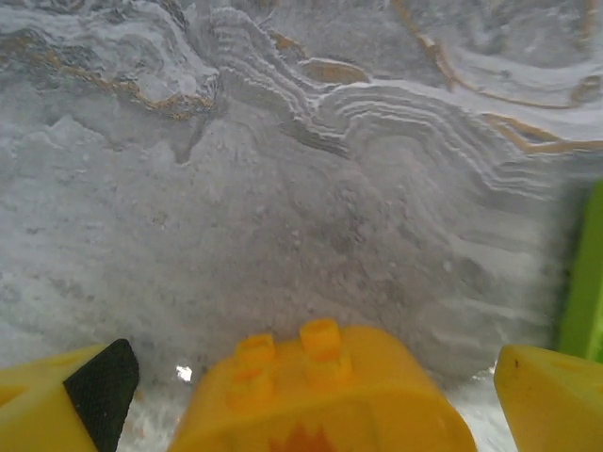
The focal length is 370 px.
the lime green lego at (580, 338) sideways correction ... 6.8 centimetres to the right
